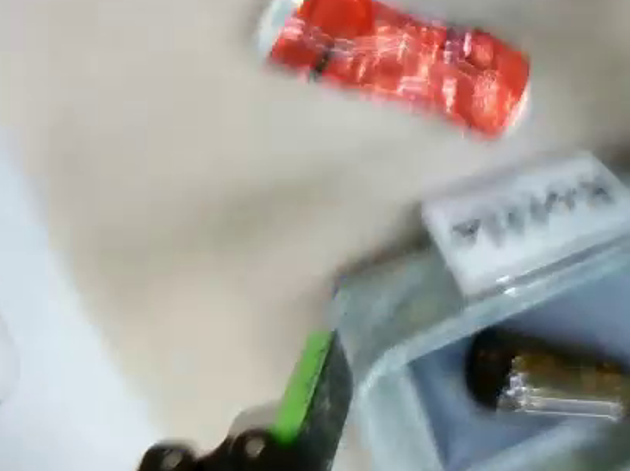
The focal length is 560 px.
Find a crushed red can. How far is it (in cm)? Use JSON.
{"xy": [325, 28], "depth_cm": 24.4}
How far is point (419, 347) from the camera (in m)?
0.249
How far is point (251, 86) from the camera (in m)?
0.284
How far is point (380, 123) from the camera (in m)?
0.307
